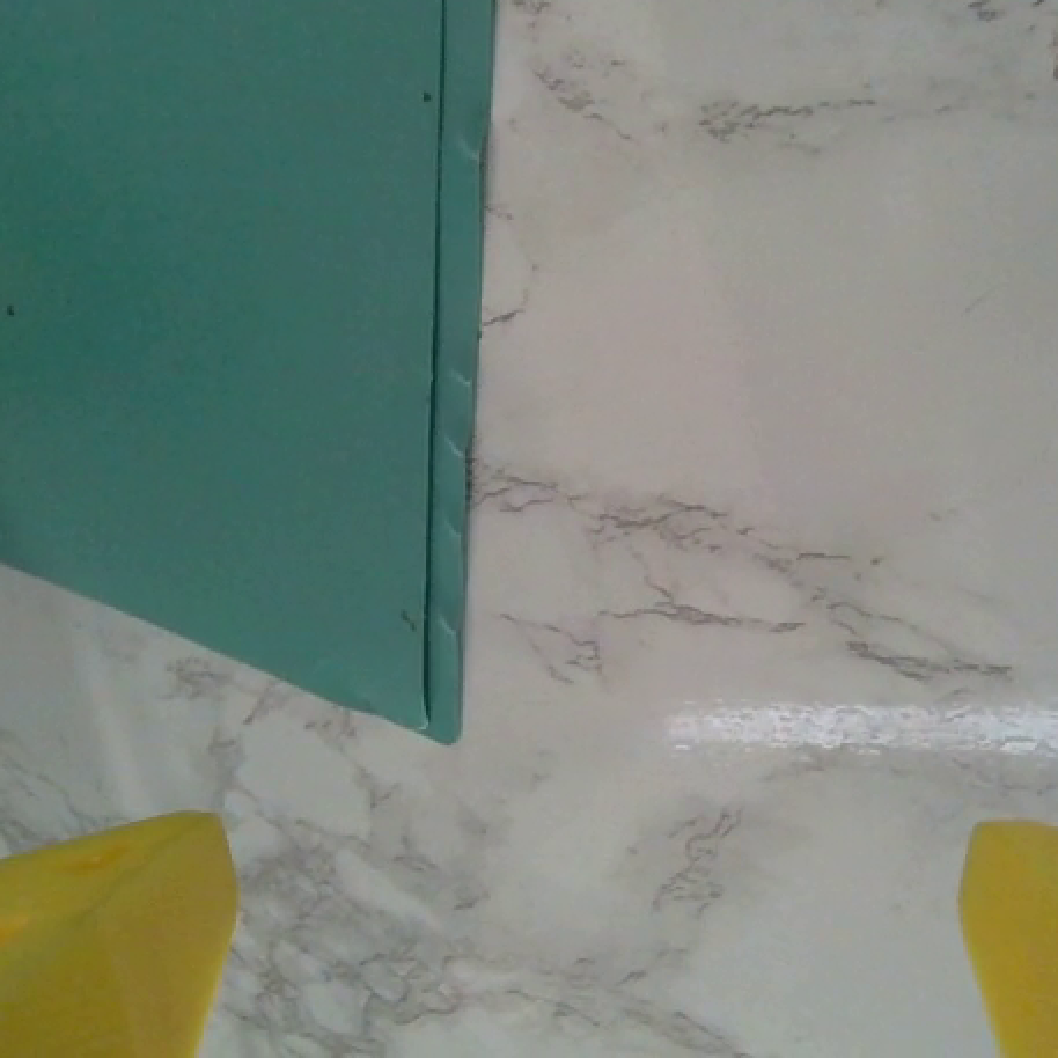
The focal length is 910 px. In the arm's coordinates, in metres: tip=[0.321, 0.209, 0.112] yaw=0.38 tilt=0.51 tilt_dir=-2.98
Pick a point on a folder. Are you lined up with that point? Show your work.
Folder: at (153, 295)
Going straight down, the gripper lands at: (850, 553)
Error right in the image ≈ -0.189 m
Error up in the image ≈ 0.041 m
Image right, in the arm's axes = (cos(yaw), sin(yaw)) = (cos(0.38), sin(0.38)) = (0.929, 0.371)
Image up, in the arm's axes = (-sin(yaw), cos(yaw)) = (-0.371, 0.929)
Move = error right × image right + error up × image up = -0.189 × (0.929, 0.371) + 0.041 × (-0.371, 0.929) = (-0.191, -0.032) m
Goal = tip + move = (0.321, 0.209) + (-0.191, -0.032) = (0.130, 0.177) m
Distance to move = √((-0.191)² + (-0.032)²) = 0.194 m
Lined up (within 0.02 m)? 0.194 ≥ 0.02, so no
